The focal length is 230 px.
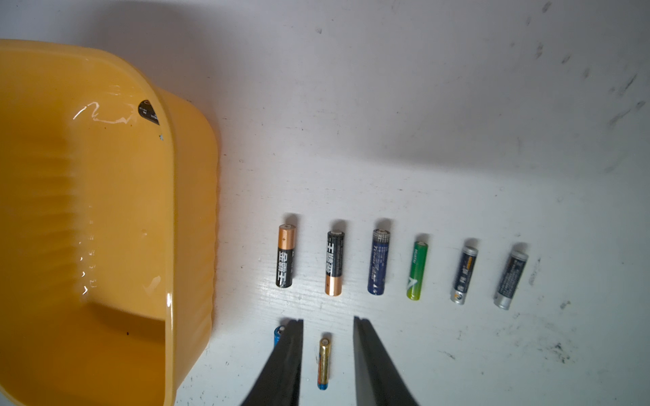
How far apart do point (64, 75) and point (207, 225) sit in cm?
14.0

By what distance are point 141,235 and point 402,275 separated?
0.235m

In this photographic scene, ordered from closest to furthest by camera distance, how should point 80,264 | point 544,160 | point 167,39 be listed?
1. point 544,160
2. point 167,39
3. point 80,264

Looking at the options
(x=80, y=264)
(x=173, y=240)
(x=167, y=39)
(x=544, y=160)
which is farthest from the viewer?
(x=80, y=264)

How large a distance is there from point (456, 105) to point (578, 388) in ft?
0.760

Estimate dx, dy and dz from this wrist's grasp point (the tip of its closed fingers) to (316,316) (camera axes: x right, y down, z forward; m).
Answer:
(-0.008, 0.044, 0.106)

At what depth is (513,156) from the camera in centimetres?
16.3

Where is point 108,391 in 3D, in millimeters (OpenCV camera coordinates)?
(-175, 143, 184)

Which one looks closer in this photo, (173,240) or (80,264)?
(173,240)

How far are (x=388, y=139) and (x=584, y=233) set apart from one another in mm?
155

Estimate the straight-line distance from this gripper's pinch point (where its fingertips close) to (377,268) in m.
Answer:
0.089

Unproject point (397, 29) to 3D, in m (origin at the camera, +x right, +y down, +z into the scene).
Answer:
(0.052, -0.113, 0.161)

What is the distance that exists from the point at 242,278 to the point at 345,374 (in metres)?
0.123

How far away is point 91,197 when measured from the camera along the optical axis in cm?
21.0

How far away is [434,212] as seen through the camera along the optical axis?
175 millimetres

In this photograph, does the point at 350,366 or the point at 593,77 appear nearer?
the point at 593,77

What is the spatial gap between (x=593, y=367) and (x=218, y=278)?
314 mm

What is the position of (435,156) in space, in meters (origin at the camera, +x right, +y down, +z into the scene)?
(0.083, -0.031, 0.170)

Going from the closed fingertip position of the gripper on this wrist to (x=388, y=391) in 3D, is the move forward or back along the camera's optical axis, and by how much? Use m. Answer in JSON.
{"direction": "back", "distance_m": 0.036}

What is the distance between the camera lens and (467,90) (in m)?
0.161

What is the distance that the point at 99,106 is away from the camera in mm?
194

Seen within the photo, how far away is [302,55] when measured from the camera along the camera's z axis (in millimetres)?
171

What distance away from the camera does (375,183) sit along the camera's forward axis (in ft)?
0.583

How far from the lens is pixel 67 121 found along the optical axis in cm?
19.4

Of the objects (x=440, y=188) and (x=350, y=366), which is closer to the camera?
(x=440, y=188)

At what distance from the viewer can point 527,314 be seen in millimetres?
178

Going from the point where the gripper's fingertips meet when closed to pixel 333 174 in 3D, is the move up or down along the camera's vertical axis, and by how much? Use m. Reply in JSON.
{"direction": "up", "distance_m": 0.071}
